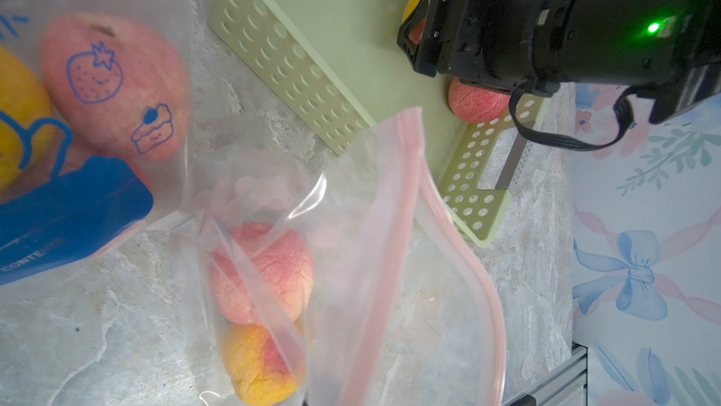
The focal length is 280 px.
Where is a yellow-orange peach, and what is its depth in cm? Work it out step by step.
Position in the image: (256, 368)
Endpoints: (230, 378), (278, 351)
Apparent size = √((278 − 230)² + (378 − 351)²) = 55 px
Actual size ≈ 3.5 cm
Distance = focal length × actual size / apparent size = 280 × 3.5 / 55 = 17.8 cm
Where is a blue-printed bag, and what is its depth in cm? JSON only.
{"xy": [36, 223], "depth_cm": 12.1}
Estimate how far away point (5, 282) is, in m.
0.136
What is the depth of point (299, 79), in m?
0.201
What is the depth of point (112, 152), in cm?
12.3
